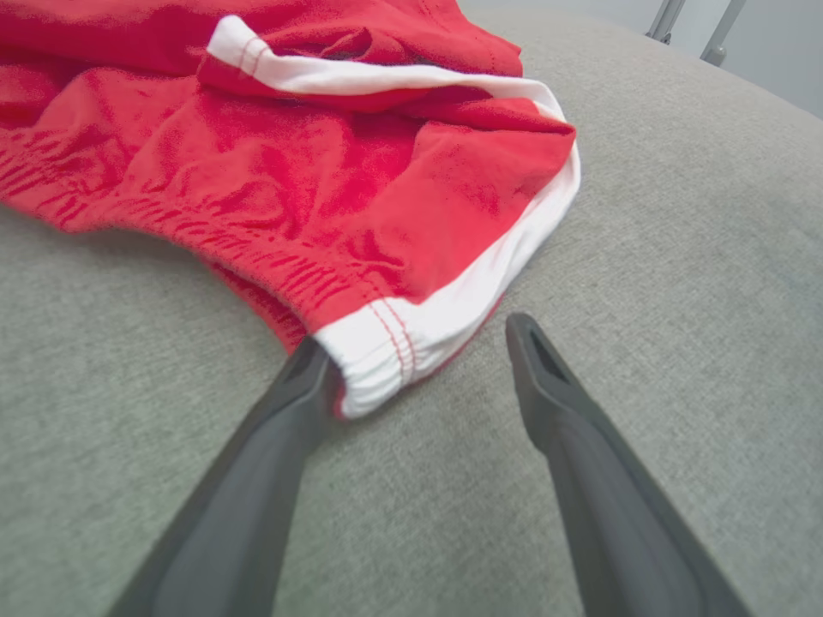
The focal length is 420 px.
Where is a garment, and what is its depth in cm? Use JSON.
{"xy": [333, 146], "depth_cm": 15.5}
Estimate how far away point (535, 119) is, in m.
0.17
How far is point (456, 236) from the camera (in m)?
0.13
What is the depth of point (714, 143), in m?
0.25
